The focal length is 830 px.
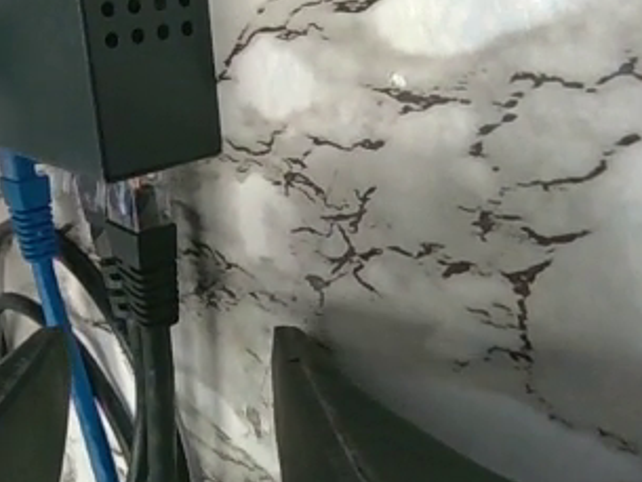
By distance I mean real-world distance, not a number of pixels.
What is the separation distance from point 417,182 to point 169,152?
1.93 inches

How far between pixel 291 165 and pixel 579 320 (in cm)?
5.5

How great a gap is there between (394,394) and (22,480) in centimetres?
6.0

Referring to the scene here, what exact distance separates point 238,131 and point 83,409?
108 mm

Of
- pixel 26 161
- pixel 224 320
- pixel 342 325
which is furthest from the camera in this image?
pixel 26 161

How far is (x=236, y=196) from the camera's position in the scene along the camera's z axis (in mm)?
154

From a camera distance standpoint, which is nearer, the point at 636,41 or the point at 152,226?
the point at 636,41

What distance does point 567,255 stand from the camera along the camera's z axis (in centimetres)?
10.4

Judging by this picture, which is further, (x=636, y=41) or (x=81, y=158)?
(x=81, y=158)

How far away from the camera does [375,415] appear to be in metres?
0.10

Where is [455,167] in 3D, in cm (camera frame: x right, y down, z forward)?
(1.7, -1.0, 11.3)

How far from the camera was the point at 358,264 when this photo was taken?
0.13 meters

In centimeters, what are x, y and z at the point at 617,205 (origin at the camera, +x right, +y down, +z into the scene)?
(3.3, -0.4, 9.7)

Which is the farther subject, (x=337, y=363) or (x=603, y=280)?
(x=337, y=363)

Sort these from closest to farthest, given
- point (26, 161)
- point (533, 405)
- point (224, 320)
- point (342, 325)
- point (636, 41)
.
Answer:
point (636, 41)
point (533, 405)
point (342, 325)
point (224, 320)
point (26, 161)

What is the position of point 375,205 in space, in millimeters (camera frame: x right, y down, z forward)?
(8, -5, 126)

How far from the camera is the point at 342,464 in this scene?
0.09 m

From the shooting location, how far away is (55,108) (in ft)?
0.48

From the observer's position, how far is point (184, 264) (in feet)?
0.58

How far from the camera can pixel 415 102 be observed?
0.12m

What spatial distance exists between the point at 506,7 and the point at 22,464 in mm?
82

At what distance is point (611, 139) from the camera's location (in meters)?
0.10

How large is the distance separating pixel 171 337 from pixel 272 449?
0.03m
